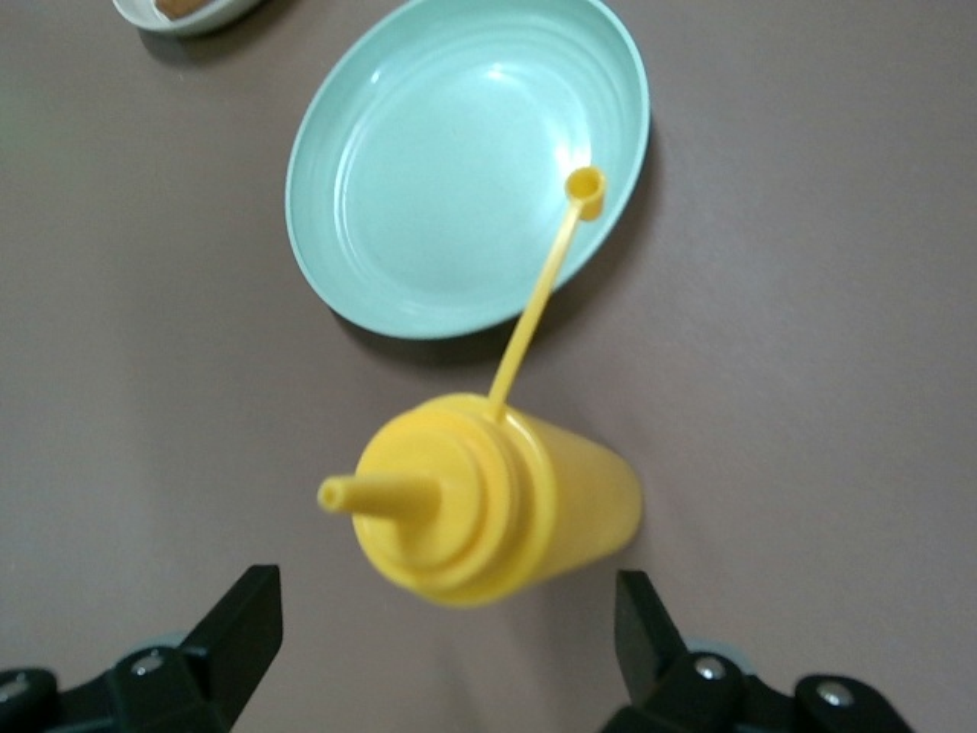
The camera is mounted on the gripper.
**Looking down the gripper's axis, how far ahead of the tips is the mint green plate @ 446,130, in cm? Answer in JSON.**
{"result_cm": 18.2}

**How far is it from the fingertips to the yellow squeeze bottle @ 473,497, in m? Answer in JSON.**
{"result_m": 0.059}

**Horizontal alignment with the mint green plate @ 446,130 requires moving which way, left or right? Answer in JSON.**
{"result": "left"}

